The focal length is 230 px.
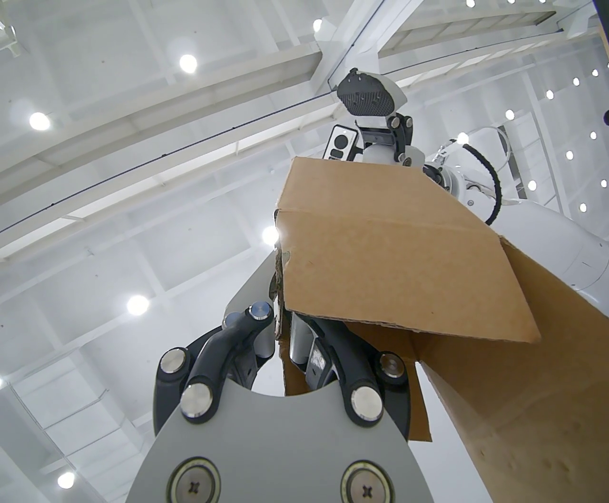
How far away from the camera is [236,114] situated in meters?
3.489

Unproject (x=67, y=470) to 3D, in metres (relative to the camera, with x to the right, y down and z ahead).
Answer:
(-3.443, 3.482, 3.248)

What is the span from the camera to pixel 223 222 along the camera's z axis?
3714 millimetres

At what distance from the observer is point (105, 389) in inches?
133.16

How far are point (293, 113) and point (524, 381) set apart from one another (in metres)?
3.853

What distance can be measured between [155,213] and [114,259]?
2.976ft

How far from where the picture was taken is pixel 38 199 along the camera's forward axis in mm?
3079

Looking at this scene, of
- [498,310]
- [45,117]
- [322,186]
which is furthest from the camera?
[45,117]

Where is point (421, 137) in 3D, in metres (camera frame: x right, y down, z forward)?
(2.283, -1.897, 3.771)

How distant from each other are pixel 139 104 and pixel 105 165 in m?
1.010

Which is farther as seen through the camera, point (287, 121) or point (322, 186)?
point (287, 121)

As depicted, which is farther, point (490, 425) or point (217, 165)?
point (217, 165)

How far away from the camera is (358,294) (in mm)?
74

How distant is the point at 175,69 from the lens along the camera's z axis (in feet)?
10.098

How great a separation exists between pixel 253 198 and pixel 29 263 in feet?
11.457

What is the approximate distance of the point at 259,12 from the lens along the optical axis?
327.6 cm

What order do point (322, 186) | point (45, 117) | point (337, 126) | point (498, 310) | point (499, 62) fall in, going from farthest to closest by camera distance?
point (499, 62), point (45, 117), point (337, 126), point (322, 186), point (498, 310)

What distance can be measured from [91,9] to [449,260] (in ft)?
16.025

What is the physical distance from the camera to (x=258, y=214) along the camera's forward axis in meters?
3.793

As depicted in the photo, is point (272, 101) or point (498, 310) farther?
point (272, 101)

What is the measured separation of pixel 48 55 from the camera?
2.605 meters

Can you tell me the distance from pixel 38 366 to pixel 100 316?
48.80 inches

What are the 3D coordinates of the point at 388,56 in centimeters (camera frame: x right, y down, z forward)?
(169.0, -320.6, 358.9)
